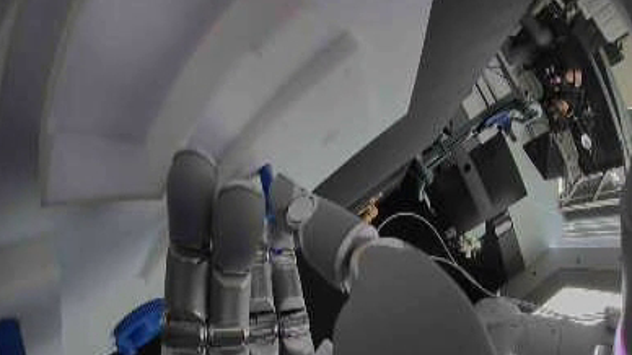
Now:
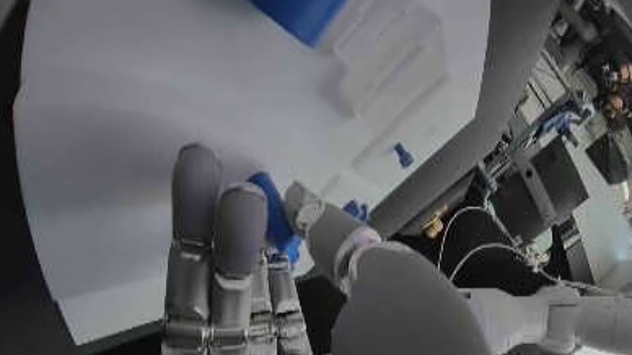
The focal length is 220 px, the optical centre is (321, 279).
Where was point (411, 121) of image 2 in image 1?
[289, 126]
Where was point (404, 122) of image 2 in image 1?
[274, 131]
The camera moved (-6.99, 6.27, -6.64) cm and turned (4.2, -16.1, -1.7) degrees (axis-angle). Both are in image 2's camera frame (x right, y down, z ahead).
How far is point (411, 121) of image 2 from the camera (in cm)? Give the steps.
In image 1: (289, 126)
Lens distortion: too large to triangulate
Depth ≈ 17.9 cm
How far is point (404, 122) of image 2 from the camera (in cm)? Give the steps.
In image 1: (274, 131)
Lens distortion: too large to triangulate
Depth ≈ 17.7 cm
